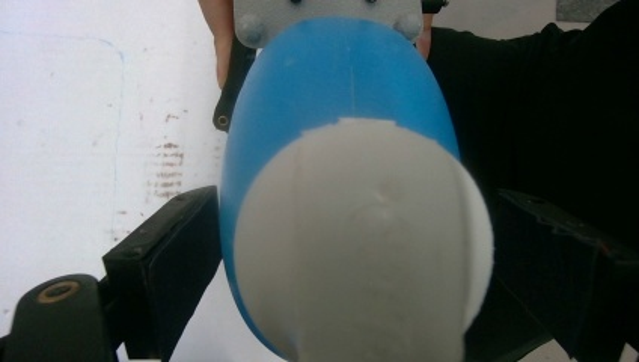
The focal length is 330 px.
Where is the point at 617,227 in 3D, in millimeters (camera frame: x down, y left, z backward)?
(47, -305, -331)

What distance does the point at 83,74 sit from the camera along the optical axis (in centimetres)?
37.7

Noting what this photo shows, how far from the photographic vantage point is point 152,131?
1.243 ft

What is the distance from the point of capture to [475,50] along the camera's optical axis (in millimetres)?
474

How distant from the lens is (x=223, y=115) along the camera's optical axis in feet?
0.495

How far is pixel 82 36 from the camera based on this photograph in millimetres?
378

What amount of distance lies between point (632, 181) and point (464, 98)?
21.2cm

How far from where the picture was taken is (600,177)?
1.120 ft

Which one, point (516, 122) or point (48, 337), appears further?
point (516, 122)

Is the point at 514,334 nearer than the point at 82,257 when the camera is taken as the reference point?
No

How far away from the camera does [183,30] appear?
0.381m

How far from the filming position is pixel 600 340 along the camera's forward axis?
74 mm

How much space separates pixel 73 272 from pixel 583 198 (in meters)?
0.584

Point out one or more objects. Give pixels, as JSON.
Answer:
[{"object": "white cap", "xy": [362, 243]}]

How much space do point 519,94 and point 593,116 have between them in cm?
9.9

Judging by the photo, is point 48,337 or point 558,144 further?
point 558,144

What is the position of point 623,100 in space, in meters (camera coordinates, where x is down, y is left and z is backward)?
(-0.081, -0.308, -0.328)

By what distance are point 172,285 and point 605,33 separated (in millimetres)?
487
